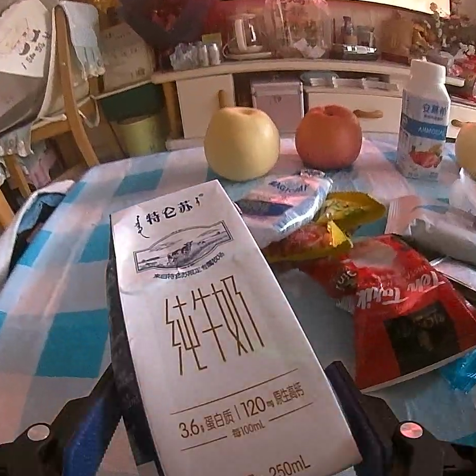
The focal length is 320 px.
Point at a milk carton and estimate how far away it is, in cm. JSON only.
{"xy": [222, 337], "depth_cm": 9.5}
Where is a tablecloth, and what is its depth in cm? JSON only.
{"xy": [32, 316], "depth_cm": 22.3}
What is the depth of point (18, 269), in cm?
26.2
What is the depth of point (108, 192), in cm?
35.2
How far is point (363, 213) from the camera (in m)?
0.199
